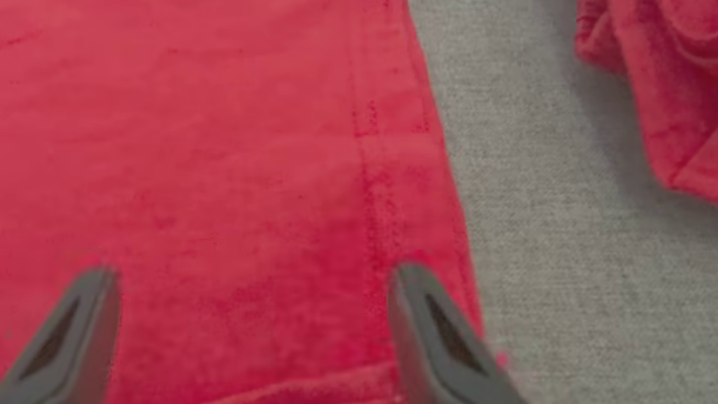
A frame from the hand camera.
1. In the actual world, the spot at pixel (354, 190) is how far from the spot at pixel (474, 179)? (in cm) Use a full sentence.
The distance separating the spot at pixel (354, 190) and the spot at pixel (474, 179) is roughly 3.1 cm.
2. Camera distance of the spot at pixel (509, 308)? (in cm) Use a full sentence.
Seen from the camera, the spot at pixel (509, 308) lies at a depth of 14.1 cm.
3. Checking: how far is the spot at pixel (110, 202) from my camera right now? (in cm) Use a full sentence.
In camera coordinates, the spot at pixel (110, 202) has a depth of 14.6 cm.
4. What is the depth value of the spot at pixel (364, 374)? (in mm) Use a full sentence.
From the lens, the spot at pixel (364, 374) is about 115 mm away.
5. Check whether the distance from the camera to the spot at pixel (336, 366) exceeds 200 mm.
no
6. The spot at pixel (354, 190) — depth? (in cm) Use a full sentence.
The spot at pixel (354, 190) appears at a camera distance of 15.2 cm.
